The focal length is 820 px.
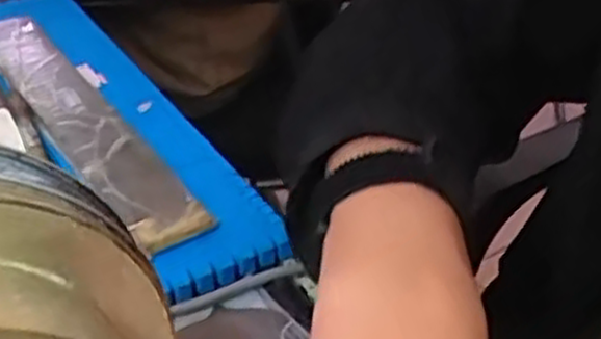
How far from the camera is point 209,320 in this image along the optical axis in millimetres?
386

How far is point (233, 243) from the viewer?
1.349ft

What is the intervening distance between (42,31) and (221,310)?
28.4cm

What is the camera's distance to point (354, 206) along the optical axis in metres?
0.297

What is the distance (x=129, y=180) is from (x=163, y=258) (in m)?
0.057

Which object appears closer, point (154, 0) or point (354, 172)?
point (354, 172)

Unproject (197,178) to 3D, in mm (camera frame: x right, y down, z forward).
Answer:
(-56, 5, 448)

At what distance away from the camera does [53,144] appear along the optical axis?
1.547 ft

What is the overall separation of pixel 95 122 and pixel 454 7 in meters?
0.235

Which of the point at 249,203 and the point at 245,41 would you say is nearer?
the point at 249,203

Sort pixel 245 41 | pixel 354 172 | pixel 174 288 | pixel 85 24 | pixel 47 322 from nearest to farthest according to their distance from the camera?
pixel 47 322, pixel 354 172, pixel 174 288, pixel 85 24, pixel 245 41

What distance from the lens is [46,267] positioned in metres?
0.155

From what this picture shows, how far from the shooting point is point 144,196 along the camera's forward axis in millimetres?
426

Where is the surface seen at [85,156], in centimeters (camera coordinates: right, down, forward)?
(-12.0, -0.7, 45.9)

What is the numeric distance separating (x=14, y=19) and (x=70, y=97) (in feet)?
0.385

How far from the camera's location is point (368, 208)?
29.5 cm

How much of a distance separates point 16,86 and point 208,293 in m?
0.211

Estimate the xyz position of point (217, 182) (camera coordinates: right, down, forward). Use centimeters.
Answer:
(-4.5, 0.7, 44.7)

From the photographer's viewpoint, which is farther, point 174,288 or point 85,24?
point 85,24

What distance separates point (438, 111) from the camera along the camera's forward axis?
0.347 meters

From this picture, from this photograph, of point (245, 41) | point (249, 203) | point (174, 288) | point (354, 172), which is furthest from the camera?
point (245, 41)

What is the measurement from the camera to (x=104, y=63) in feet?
1.802

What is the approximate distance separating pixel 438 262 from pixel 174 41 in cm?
58.2
